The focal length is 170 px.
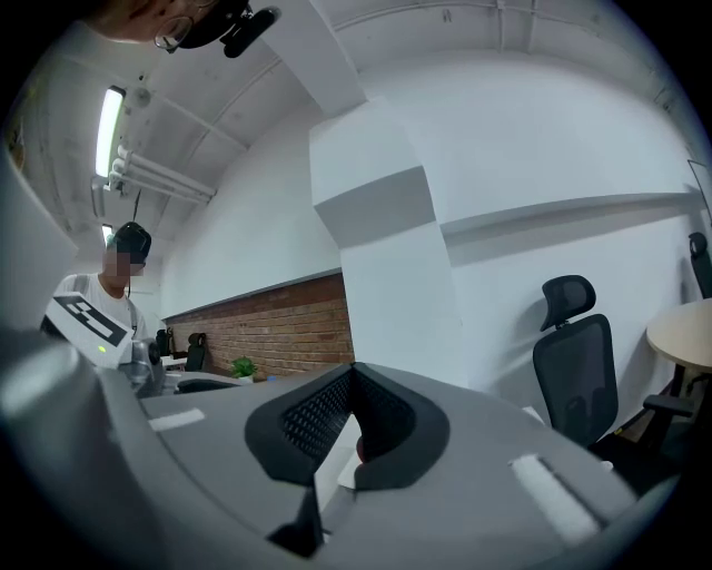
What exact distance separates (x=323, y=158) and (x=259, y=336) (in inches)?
48.44

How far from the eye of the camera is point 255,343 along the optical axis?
3.833 feet

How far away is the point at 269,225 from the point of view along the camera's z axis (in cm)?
100.1

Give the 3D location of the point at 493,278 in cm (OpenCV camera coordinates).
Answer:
(59.3, -1.9, 60.7)

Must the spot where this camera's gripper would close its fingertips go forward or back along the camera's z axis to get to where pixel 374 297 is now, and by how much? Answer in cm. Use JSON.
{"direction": "forward", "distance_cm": 52.0}

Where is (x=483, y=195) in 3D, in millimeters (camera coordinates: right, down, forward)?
(487, -336, 508)

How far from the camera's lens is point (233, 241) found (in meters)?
1.189

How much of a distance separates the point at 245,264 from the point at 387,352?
3.599ft

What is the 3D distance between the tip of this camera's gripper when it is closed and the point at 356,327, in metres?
0.554

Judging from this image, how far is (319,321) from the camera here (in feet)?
3.093

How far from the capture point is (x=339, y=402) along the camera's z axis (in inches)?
3.34

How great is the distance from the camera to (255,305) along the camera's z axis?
1188 mm

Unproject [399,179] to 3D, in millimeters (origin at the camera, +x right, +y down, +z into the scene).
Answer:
(141, -331, 479)

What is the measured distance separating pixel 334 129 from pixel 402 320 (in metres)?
0.870

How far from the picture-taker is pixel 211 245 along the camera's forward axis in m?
1.385

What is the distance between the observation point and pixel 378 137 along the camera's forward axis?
0.509 meters

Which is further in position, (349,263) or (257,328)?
(257,328)

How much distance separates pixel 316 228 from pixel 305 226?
83 millimetres

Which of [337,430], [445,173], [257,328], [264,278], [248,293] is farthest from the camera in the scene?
[257,328]

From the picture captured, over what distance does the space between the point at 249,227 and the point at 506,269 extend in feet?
5.181

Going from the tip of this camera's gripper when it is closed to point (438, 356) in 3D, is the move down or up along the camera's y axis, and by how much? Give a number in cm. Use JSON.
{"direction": "down", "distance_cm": 19.8}

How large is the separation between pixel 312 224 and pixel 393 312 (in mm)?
615

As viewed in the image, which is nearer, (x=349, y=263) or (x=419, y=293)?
(x=419, y=293)

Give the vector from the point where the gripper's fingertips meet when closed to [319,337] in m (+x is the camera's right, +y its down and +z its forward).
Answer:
(-0.202, 0.264, 0.830)

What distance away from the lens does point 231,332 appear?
4.338 feet

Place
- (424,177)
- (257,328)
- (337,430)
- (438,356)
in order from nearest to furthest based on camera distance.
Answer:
(337,430)
(424,177)
(438,356)
(257,328)

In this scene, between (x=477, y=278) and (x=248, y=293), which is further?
(x=248, y=293)
